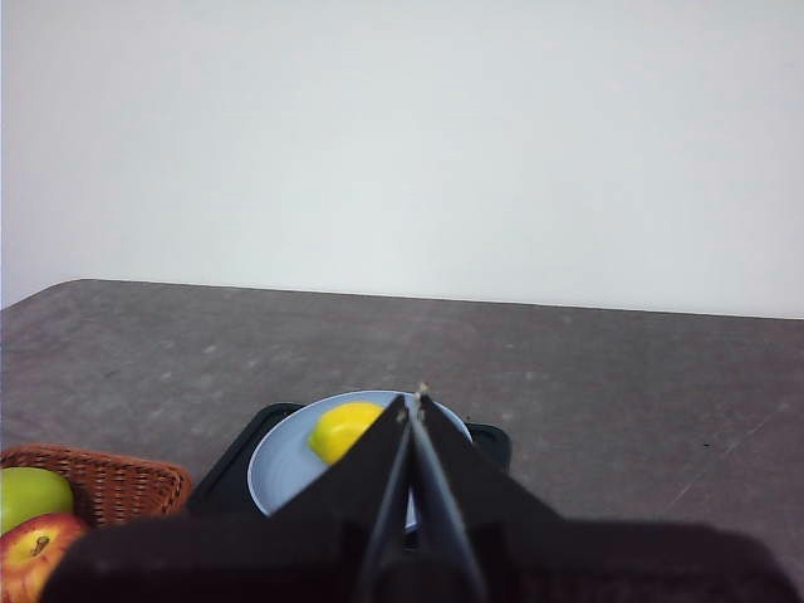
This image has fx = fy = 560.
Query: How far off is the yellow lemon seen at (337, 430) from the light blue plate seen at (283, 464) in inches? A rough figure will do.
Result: 3 inches
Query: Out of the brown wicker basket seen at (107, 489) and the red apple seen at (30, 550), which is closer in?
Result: the red apple
